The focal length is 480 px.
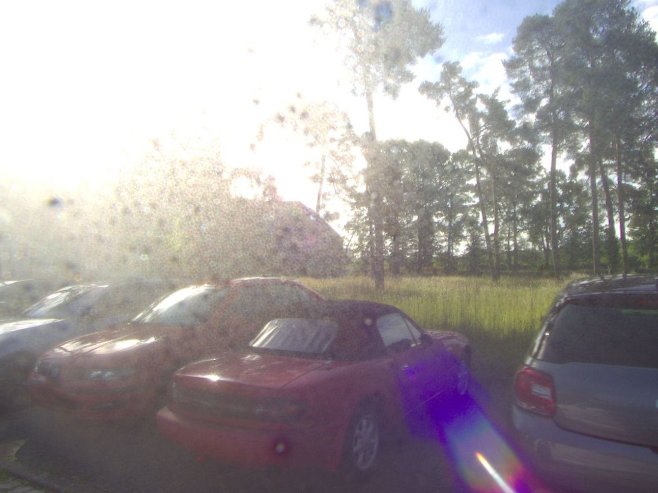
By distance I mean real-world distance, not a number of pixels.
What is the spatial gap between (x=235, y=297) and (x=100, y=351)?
1.62 meters

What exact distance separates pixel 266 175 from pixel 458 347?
11762 mm

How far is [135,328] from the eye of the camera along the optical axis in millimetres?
5348

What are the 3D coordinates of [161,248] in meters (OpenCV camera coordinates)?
(-9.60, 0.13, 28.21)

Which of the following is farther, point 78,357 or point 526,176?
point 526,176

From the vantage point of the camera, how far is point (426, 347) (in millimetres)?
4426

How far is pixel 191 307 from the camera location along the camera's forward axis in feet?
23.2

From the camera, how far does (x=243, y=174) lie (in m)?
14.9

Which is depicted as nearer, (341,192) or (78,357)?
(78,357)

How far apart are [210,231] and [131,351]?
11.7 metres

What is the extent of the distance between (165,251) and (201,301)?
888 inches

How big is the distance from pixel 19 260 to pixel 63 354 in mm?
61759

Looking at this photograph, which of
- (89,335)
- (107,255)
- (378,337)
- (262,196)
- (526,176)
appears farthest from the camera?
(107,255)

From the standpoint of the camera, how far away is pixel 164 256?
92.6 feet

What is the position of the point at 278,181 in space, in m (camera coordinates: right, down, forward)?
(-1.67, -2.05, 16.17)

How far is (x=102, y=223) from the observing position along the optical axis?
3761 cm

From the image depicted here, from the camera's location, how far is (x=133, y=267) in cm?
6846

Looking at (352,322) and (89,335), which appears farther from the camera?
(89,335)

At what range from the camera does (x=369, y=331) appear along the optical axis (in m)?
3.98

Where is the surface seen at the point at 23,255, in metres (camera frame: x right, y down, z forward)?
(-34.75, 1.04, 56.76)

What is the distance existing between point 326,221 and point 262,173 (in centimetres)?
4255

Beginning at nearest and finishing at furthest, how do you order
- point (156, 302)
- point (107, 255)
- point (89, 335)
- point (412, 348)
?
point (412, 348), point (89, 335), point (156, 302), point (107, 255)

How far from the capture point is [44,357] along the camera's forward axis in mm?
4992
